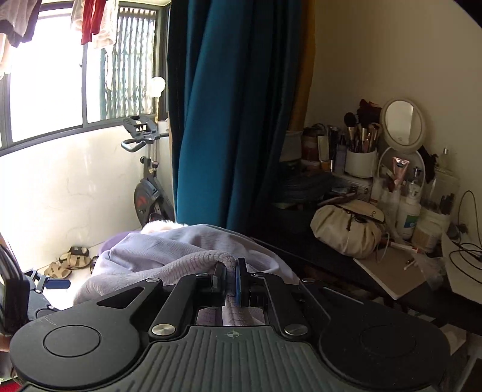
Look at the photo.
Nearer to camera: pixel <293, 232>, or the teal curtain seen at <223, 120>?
teal curtain seen at <223, 120>
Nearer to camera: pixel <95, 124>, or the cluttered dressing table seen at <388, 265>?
cluttered dressing table seen at <388, 265>
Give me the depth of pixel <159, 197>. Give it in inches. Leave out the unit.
54.6
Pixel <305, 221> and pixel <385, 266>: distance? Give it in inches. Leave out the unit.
10.2
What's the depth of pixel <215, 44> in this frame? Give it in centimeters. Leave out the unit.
34.6
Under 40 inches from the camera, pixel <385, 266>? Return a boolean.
true
